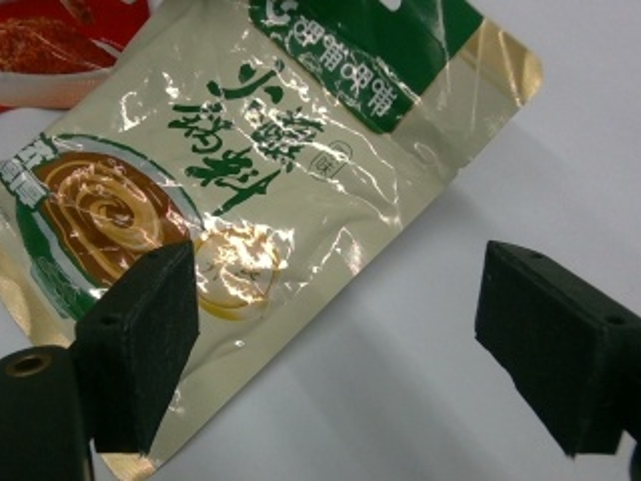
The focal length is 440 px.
> How far does the surface at column 607, row 213 sit from the surface at column 129, row 95? [cm]
Roughly 19.1cm
> please estimate depth for the surface at column 321, row 427
[cm]
Roughly 13.0cm
> What's the depth to the surface at column 257, row 205? [cm]
Roughly 15.1cm
> What distance is the surface at column 607, row 213 from the camera at? [cm]
Roughly 17.9cm
> How far is the surface at column 321, row 427 located from the surface at column 467, row 175? [cm]
Roughly 11.4cm
